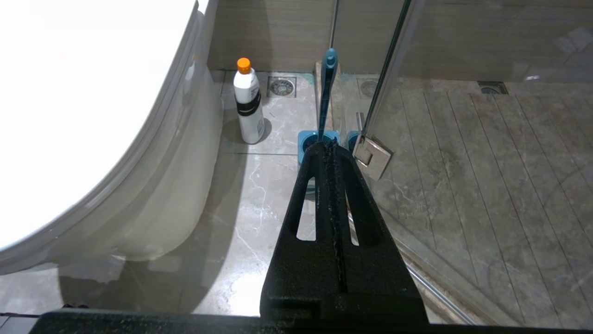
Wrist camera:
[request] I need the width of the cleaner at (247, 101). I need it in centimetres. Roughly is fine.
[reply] 6 centimetres
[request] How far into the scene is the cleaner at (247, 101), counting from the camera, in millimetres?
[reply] 701 millimetres
